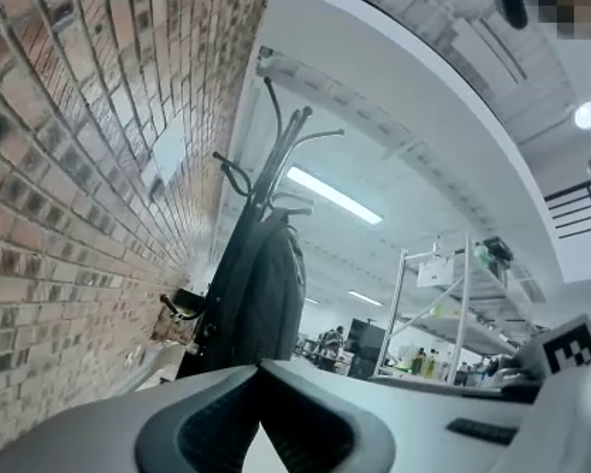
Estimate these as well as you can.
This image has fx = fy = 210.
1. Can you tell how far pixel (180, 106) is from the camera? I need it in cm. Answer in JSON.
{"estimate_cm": 65.4}
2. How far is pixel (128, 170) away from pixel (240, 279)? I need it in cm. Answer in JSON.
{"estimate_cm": 52.0}
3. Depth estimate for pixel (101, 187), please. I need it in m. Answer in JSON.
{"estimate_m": 0.413}
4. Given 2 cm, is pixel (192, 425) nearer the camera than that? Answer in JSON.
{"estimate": false}
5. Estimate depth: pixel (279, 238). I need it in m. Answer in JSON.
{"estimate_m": 0.372}
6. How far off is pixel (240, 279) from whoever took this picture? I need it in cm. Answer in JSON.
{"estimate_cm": 33.1}
